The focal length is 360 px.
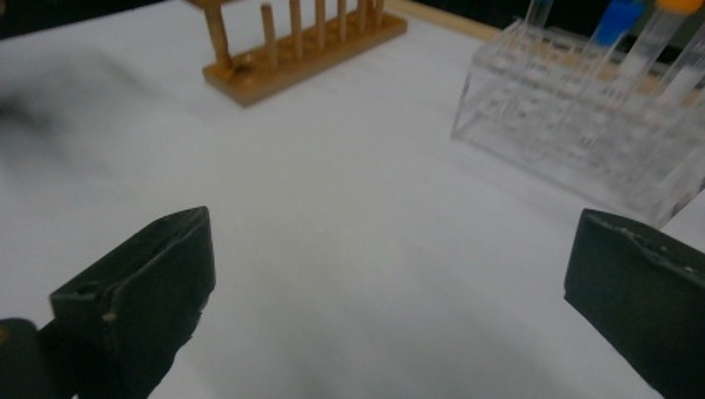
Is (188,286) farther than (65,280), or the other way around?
(65,280)

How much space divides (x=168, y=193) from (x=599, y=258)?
25.4 cm

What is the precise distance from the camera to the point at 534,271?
21.4 centimetres

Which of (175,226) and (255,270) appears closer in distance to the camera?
(175,226)

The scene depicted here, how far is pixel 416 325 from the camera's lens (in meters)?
0.19

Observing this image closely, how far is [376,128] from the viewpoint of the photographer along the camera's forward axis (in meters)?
0.31

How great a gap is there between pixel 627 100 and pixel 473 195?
108 mm

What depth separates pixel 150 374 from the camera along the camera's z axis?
0.06 m

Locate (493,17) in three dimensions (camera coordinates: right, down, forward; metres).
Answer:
(0.612, -0.788, 1.559)

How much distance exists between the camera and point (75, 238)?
0.23 m

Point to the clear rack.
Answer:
(582,125)

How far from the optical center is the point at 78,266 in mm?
210

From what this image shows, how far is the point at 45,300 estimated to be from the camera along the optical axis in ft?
0.64

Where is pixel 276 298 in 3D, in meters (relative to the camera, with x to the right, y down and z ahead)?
(-0.042, 0.055, 0.200)

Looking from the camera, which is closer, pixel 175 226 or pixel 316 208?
pixel 175 226

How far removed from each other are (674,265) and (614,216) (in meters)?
0.02

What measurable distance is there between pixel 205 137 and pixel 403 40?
0.27m

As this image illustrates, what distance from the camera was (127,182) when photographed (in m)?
0.26
